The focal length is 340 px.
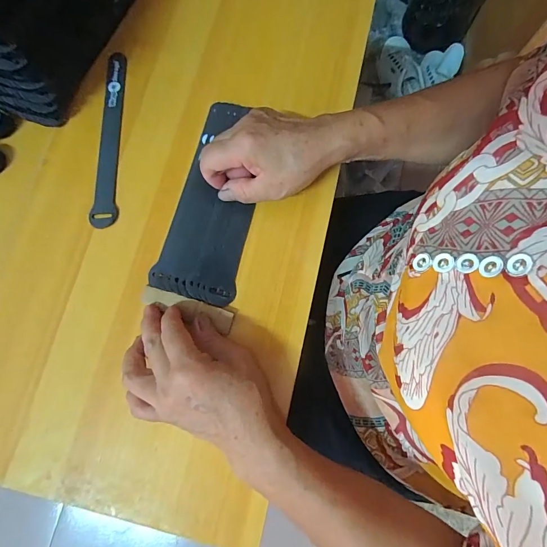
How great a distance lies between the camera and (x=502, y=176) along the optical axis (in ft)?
0.617

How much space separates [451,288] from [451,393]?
0.058 m

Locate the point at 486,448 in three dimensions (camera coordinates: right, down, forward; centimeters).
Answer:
(9.6, 7.9, 15.4)

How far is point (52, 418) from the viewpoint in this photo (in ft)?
0.960

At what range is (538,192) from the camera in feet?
0.583

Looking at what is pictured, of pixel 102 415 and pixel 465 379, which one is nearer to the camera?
pixel 465 379

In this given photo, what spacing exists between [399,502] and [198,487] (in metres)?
0.162

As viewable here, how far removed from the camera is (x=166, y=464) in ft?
0.927

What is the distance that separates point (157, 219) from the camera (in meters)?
0.330

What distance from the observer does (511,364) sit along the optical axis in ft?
0.535

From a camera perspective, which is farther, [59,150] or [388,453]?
[59,150]

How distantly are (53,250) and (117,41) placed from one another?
0.236 metres

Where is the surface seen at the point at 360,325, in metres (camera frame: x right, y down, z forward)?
(0.078, 0.047, 0.305)

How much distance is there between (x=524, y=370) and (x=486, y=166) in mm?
111

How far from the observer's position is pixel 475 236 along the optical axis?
194 millimetres

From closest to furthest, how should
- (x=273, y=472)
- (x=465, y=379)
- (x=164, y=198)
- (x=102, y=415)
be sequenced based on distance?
(x=465, y=379)
(x=273, y=472)
(x=102, y=415)
(x=164, y=198)

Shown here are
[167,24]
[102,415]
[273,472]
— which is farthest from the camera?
[167,24]

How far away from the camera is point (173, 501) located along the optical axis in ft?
0.909

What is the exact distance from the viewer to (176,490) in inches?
11.02

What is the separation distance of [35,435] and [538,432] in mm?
351

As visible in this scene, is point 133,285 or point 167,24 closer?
point 133,285

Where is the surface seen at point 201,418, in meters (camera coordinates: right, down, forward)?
(-0.051, 0.103, 0.243)
